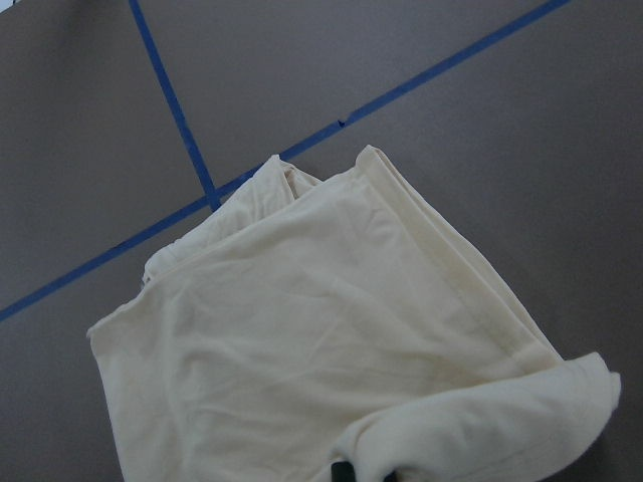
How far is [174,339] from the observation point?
351 millimetres

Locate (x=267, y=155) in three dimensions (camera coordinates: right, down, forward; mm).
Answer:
(-47, -73, 400)

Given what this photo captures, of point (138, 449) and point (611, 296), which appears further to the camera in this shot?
point (138, 449)

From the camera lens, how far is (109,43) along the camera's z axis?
50.4 cm

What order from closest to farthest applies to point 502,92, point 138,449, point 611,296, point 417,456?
point 417,456, point 611,296, point 138,449, point 502,92

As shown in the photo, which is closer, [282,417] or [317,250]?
[282,417]

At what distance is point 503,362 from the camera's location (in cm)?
29.4

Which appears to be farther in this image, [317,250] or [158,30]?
[158,30]

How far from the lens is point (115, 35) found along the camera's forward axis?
50.6 cm

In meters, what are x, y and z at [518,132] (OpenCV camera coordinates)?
(0.147, -0.081, 0.348)

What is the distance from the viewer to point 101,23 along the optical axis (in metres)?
0.518

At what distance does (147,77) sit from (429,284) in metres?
0.351

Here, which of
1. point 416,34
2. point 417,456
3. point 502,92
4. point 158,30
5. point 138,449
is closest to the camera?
point 417,456

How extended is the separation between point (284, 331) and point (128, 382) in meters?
0.127

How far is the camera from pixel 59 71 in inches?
20.03

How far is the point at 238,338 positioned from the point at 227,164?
15.6 centimetres

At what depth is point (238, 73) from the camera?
439 millimetres

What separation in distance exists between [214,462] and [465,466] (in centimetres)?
18.0

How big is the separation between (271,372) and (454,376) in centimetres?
12.4

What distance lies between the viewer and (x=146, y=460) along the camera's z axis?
324 mm

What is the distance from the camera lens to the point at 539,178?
331 millimetres

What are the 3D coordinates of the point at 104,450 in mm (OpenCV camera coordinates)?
(-161, 156, 342)

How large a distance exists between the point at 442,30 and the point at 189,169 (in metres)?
0.251
